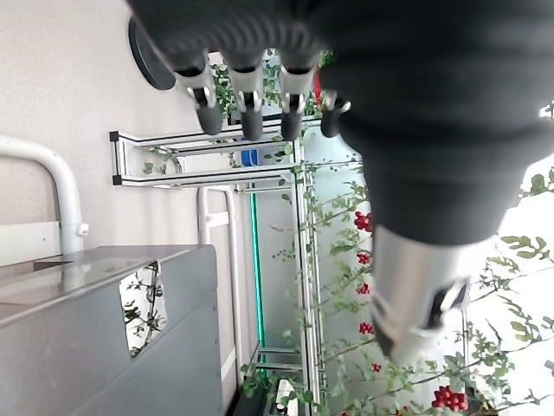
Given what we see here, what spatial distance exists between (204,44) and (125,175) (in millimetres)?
843

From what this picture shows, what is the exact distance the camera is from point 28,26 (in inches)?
21.23

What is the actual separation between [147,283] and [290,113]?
321 mm

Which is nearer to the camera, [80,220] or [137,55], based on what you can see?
[80,220]

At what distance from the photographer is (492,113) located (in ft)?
0.164

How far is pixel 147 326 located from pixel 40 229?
384 mm

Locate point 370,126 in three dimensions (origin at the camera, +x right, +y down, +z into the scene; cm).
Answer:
(2.0, -2.3, 6.3)

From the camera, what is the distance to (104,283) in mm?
298

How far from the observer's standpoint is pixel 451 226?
6.3 centimetres

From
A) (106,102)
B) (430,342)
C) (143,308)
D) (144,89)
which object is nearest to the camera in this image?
(430,342)

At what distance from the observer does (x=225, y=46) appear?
0.079 m

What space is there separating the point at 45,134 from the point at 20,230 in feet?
0.690

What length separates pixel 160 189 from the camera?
986mm

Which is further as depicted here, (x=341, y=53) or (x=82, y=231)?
(x=82, y=231)

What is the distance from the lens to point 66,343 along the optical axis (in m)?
0.248

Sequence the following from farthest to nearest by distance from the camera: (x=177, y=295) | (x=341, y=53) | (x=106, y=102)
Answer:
(x=106, y=102) → (x=177, y=295) → (x=341, y=53)

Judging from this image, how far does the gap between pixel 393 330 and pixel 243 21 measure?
97 mm

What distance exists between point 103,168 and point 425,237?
2.823ft

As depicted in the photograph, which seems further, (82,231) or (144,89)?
(144,89)

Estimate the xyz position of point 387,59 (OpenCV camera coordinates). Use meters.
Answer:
(0.020, -0.032, 0.053)

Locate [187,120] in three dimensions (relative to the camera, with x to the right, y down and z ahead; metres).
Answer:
(-0.426, -0.458, 1.211)

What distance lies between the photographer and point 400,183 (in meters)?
0.063

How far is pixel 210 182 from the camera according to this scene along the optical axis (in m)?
0.865
